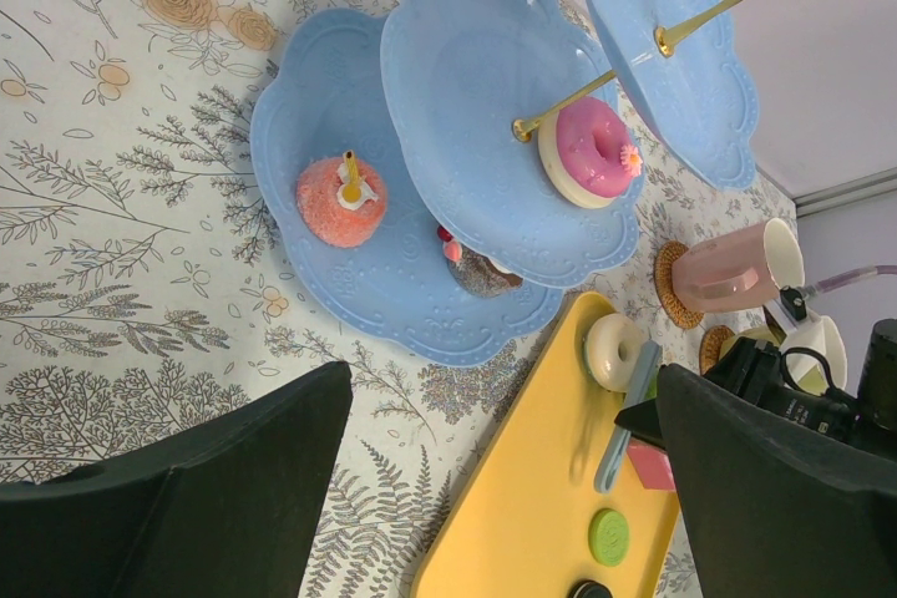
If a cover slid in from the right edge of the image, would the pink mug be hidden before or after the pink doughnut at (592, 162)?
Answer: Before
In the picture, if the pink doughnut slid a little to the right, would the sideways gap between the pink doughnut and the pink mug widen?
Answer: No
If someone denied that the pink mug is farther from the camera than the pink doughnut, would they be right or wrong?
Answer: Wrong
If you ran a tape measure from the lens to each object, which of the pink mug or the pink doughnut would give the larger reading?
Answer: The pink mug
Tearing strips off a print of this image starting at its bottom, which of the pink mug or the pink doughnut is torn away first?
Answer: The pink mug
